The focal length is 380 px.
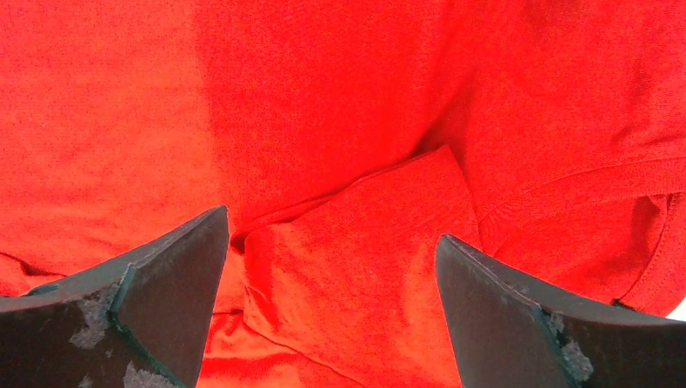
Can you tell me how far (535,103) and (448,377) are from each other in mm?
179

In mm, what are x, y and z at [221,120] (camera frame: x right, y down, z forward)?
(-75, -45, 231)

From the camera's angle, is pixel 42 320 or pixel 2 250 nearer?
pixel 42 320

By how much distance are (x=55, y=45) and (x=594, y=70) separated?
1.033ft

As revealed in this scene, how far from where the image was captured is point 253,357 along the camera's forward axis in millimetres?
284

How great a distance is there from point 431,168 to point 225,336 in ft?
0.639

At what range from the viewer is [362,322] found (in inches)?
9.83

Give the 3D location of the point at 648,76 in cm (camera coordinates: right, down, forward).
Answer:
(13.3, -5.1, 16.5)

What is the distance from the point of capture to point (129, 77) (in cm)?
23.6

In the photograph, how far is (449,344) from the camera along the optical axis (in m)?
0.238

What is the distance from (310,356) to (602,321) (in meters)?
0.241

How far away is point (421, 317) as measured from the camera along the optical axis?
23.9cm

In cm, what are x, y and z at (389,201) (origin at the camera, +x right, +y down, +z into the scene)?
(2.7, 0.4, 21.9)

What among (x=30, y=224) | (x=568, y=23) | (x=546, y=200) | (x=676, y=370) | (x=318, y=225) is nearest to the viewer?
(x=676, y=370)

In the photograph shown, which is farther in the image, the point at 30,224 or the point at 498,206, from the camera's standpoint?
the point at 30,224

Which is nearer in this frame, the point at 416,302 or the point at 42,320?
the point at 42,320

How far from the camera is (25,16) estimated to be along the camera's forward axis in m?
0.240

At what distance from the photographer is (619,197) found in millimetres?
180

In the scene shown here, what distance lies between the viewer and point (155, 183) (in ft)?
0.856

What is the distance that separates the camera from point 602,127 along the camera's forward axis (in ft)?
0.582

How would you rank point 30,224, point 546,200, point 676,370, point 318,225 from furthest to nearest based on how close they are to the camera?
point 30,224
point 318,225
point 546,200
point 676,370

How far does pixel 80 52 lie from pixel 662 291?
358 millimetres

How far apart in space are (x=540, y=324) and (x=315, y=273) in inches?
7.24
